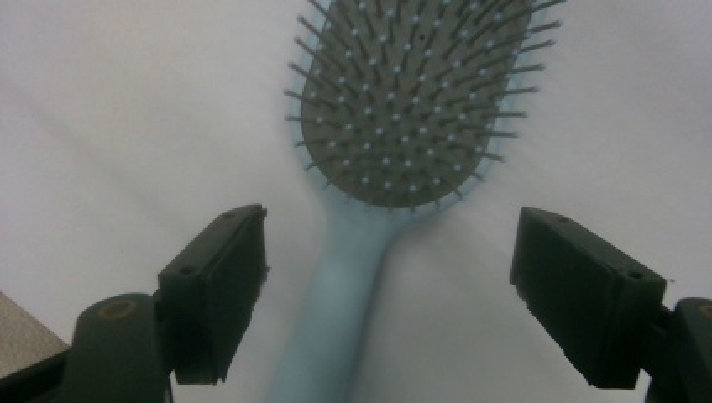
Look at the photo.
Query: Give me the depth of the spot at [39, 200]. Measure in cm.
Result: 15.4 cm
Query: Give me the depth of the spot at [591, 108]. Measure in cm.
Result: 13.6 cm
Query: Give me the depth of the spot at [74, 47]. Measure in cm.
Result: 14.5 cm
